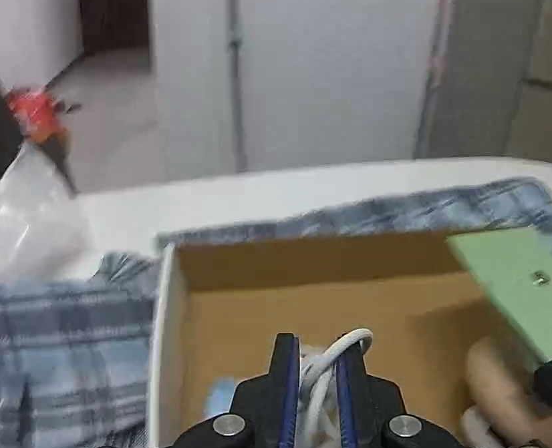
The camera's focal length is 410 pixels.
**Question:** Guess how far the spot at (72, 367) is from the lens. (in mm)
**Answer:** 181 mm

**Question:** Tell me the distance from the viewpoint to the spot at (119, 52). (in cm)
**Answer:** 356.7 cm

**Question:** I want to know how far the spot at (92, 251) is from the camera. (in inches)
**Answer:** 11.4 in

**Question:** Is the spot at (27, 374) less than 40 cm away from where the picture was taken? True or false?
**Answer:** true

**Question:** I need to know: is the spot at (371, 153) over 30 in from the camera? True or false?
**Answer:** true

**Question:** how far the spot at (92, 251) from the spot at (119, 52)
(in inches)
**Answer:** 155.4 in

